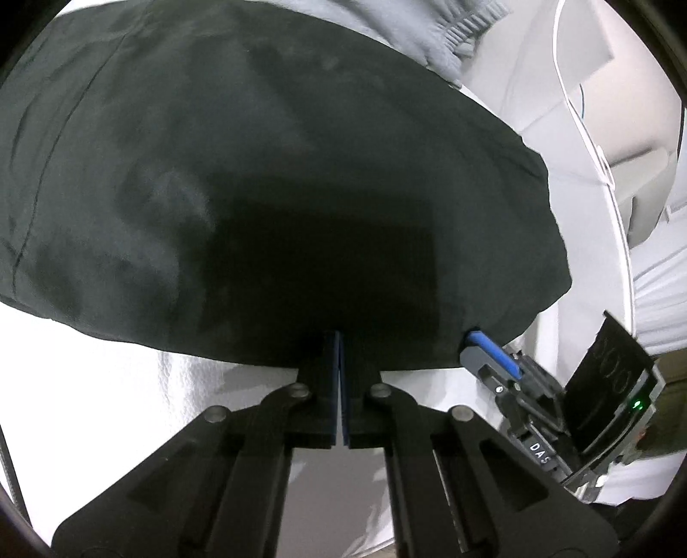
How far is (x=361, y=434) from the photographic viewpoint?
67 millimetres

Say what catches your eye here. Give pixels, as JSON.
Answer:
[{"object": "cable", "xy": [592, 142]}]

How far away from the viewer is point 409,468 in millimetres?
47

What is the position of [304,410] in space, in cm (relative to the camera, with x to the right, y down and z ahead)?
(-1.0, 4.0, 7.3)

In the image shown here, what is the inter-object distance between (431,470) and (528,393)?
0.123m

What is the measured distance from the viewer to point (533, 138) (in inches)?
16.85

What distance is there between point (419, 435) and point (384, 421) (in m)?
0.016

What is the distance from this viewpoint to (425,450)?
5.2 centimetres

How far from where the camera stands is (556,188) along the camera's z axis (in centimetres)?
41.9

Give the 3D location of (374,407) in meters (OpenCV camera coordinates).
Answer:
(0.012, 0.041, 0.076)

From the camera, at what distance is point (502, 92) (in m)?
0.383

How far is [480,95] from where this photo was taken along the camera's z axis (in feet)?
1.358

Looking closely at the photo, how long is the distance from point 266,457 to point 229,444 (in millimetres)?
13

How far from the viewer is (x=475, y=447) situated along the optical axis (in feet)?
0.168
